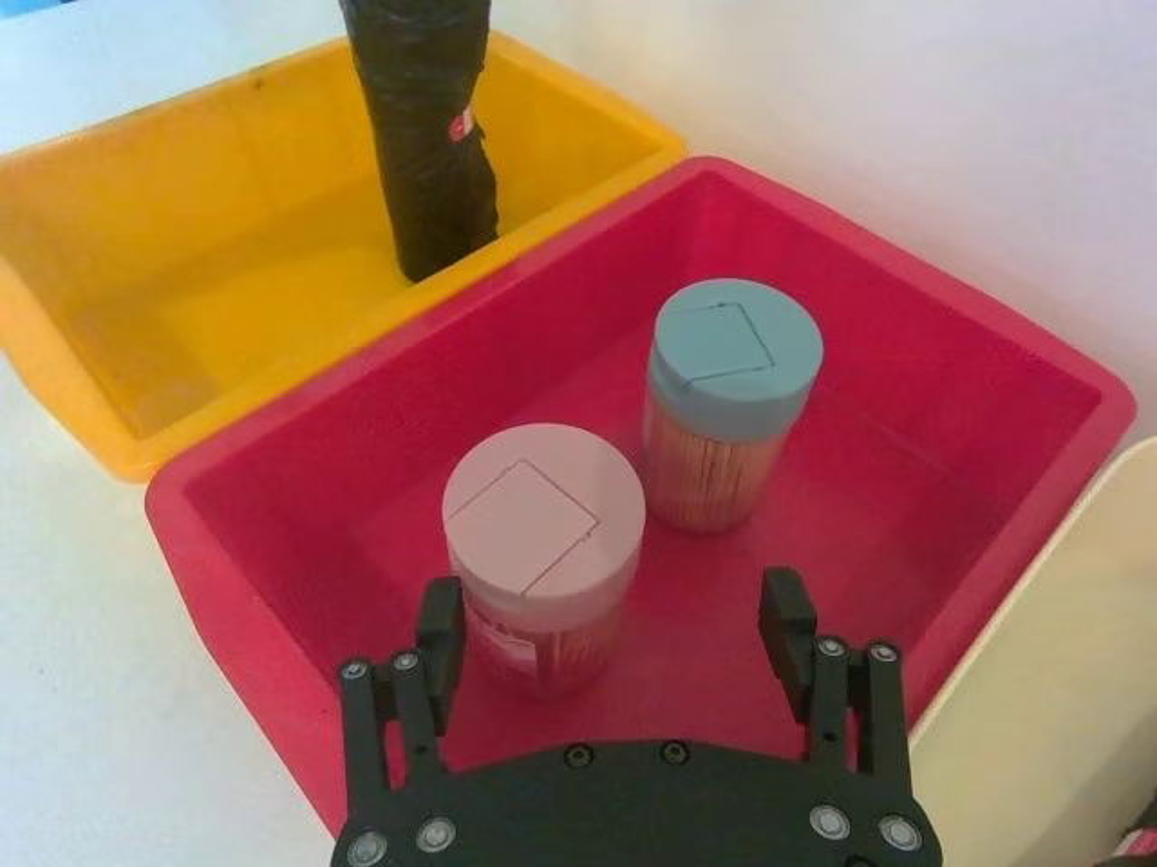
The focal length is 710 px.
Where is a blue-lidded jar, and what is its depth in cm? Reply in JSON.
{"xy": [731, 363], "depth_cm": 20.3}
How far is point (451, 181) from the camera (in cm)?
28.2
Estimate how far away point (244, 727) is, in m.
0.220
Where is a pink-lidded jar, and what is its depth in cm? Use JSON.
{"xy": [541, 537], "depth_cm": 16.8}
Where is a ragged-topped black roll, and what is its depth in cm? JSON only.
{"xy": [425, 112], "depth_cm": 25.4}
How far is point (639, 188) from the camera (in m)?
0.277
